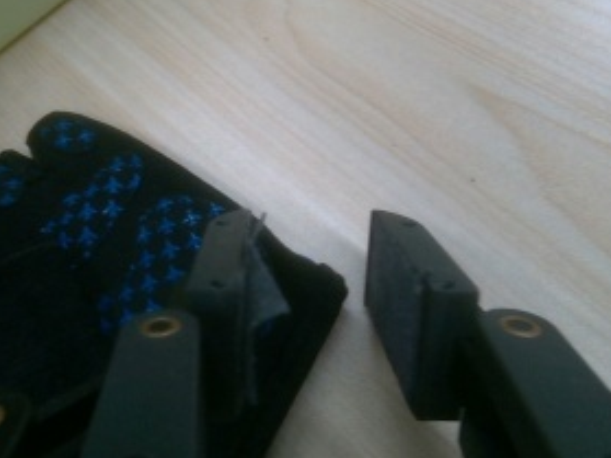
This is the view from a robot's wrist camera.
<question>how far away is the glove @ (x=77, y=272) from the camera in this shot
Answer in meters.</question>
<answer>It's 0.096 meters away.</answer>
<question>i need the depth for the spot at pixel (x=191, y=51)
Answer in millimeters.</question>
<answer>Maybe 151 millimeters.</answer>
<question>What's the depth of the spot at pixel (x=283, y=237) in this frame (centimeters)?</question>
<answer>Roughly 12.3 centimeters.</answer>
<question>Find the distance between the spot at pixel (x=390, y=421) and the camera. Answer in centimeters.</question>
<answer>About 10.4 centimeters from the camera.</answer>
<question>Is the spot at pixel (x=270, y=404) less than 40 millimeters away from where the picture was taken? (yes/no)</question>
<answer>no</answer>
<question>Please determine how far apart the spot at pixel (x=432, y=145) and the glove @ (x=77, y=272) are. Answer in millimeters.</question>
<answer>approx 93 millimeters</answer>
